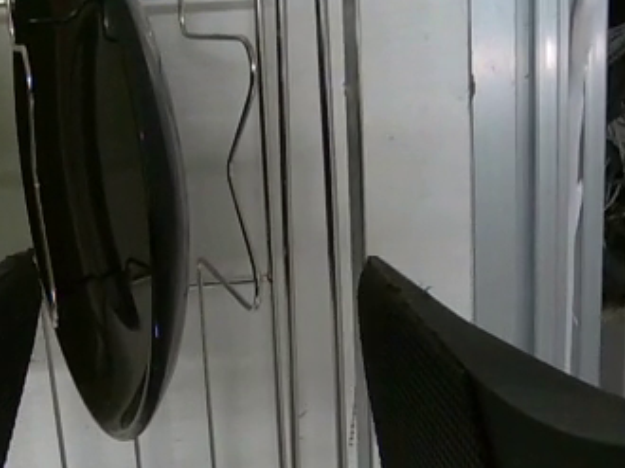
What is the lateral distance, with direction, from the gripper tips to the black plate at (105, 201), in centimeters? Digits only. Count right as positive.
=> -2.5
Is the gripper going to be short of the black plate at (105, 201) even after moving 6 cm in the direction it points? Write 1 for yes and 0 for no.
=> 0
